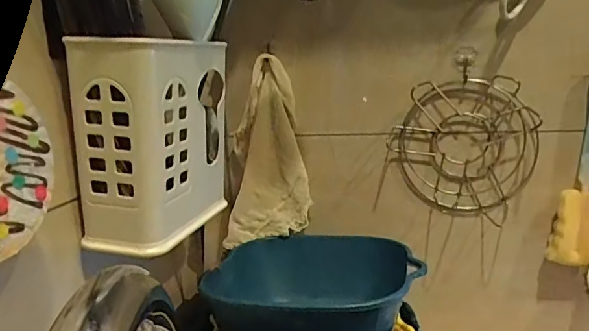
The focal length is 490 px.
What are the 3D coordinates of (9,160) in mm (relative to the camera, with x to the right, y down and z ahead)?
(-160, -3, 274)

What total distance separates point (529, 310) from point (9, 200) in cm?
58.5

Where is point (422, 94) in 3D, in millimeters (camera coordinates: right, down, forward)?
(151, -84, 577)

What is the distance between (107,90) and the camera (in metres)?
0.345

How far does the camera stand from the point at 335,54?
2.117 ft

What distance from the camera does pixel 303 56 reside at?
0.667 metres

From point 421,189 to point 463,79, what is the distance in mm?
139

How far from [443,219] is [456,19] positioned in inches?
9.90

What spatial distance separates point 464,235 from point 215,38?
1.260ft

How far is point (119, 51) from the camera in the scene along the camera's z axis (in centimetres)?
33.4

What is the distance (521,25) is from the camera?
1.740 feet

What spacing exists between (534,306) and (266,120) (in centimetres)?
40.4

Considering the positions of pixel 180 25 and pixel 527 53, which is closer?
pixel 180 25

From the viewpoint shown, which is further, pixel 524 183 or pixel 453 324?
pixel 453 324

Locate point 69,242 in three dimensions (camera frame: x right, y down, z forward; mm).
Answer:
(-176, 60, 383)

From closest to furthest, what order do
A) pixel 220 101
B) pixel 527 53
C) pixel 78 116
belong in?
pixel 78 116 < pixel 220 101 < pixel 527 53

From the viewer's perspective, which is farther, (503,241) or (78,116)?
(503,241)

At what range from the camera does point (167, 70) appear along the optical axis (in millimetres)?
357

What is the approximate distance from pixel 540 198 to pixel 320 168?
26.3cm

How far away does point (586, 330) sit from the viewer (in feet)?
1.949

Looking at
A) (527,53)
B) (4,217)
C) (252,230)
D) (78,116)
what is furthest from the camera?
(252,230)

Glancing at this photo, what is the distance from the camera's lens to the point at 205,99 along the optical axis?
0.469 metres

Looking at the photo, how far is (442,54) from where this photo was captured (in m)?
0.560
